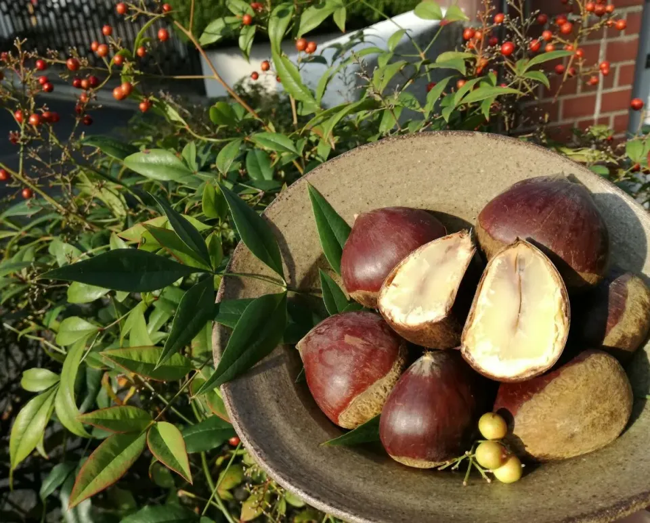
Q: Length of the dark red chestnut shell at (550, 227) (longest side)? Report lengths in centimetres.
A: 4 cm
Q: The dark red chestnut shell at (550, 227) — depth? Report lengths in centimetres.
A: 24 cm
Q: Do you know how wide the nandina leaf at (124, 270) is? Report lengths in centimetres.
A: 1 cm
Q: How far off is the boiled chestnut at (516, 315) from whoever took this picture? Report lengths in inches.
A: 9 in
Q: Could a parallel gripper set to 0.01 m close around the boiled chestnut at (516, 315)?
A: nope
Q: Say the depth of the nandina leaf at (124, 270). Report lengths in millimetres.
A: 234 mm
